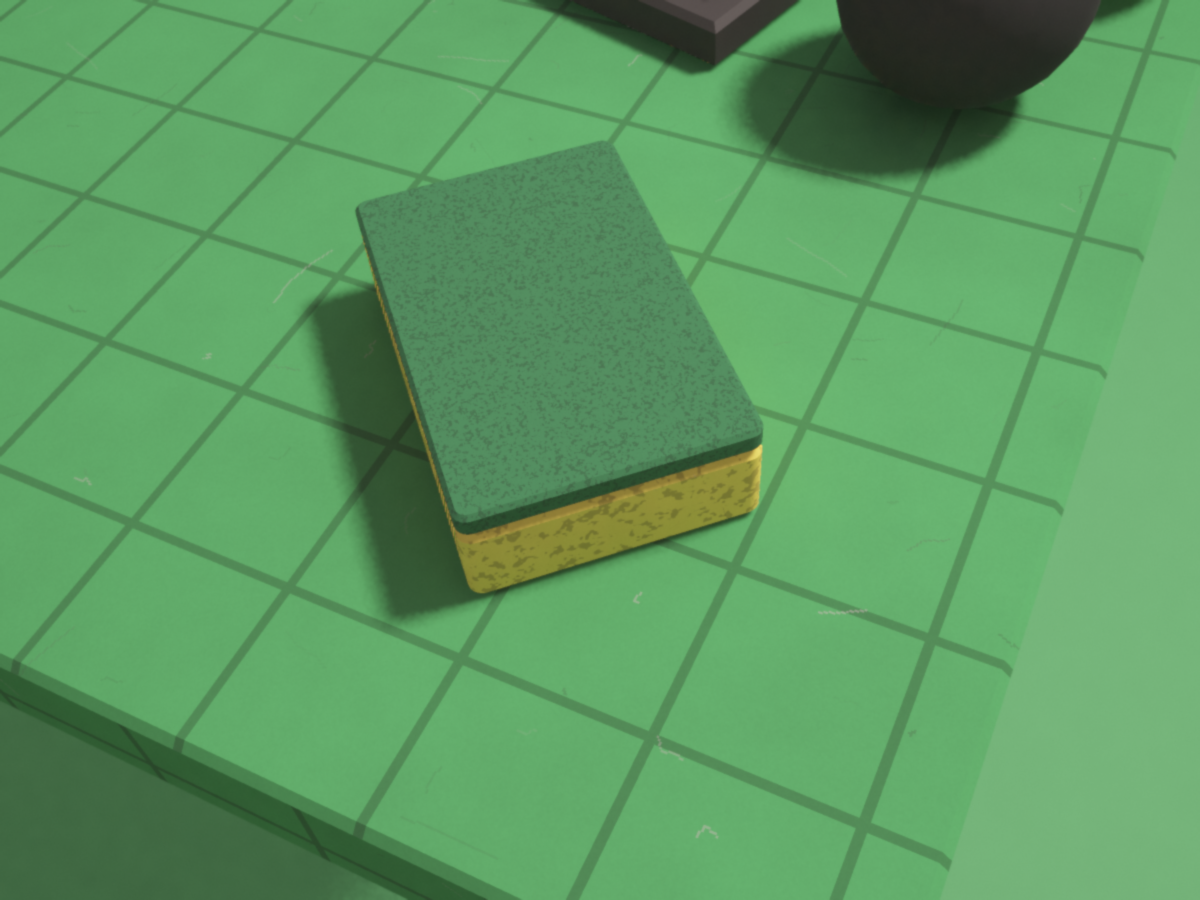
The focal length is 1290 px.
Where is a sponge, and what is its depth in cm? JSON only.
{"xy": [558, 365], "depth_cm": 25.9}
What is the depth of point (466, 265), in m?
0.28
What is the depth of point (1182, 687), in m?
1.23
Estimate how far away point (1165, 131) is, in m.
0.34
